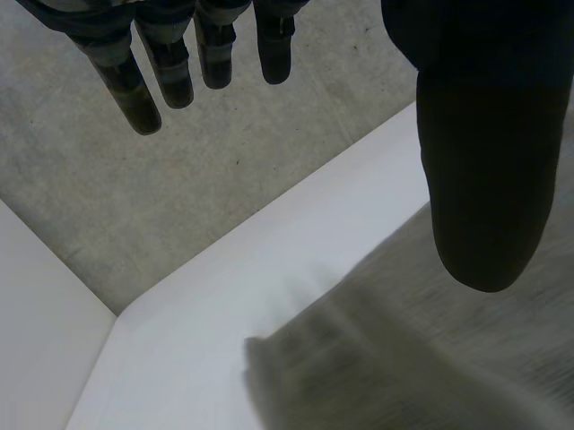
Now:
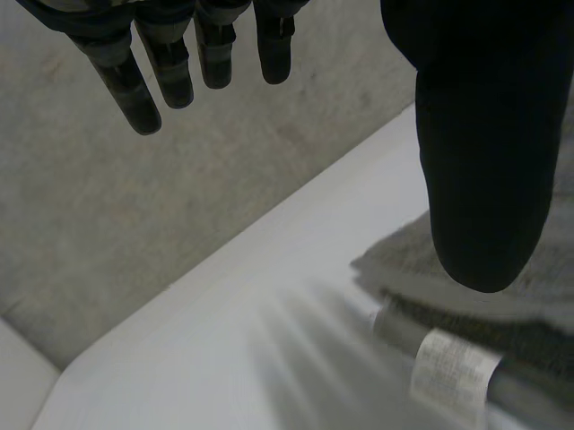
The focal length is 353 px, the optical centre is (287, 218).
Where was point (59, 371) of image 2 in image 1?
[115, 315]
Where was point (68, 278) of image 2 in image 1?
[122, 228]
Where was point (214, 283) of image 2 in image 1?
[262, 238]
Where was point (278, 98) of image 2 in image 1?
[329, 53]
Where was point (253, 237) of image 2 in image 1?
[300, 196]
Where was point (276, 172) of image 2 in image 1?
[324, 131]
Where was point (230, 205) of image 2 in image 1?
[277, 163]
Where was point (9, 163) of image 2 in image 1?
[69, 115]
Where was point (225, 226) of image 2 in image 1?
[271, 184]
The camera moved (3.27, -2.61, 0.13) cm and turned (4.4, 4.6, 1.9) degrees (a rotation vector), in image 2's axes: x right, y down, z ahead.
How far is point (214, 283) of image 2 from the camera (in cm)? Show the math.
In image 1: (262, 238)
Lens distortion: small
With the camera's turn undone = (262, 238) rotated by (-4.4, -4.6, -1.9) degrees = (234, 267)
Parallax in x = 234 - 214 = 20 px
Pixels from centre = 234 - 287 = -53 px
Depth = (focal length * move right - pixels from centre * move ahead) / parallax = (353 * 3.27 - (-53) * 0.13) / 20 = (1154.31 - (-6.89)) / 20 = 1161.2 / 20 = 58.1 cm
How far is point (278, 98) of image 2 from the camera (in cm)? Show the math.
In image 1: (329, 53)
Lens distortion: small
With the camera's turn undone = (329, 53) rotated by (-4.4, -4.6, -1.9) degrees = (295, 85)
Parallax in x = 295 - 278 = 17 px
Pixels from centre = 295 - 287 = 8 px
Depth = (focal length * move right - pixels from centre * move ahead) / parallax = (353 * 3.27 - 8 * 0.13) / 17 = (1154.31 - 1.04) / 17 = 1153.27 / 17 = 67.8 cm
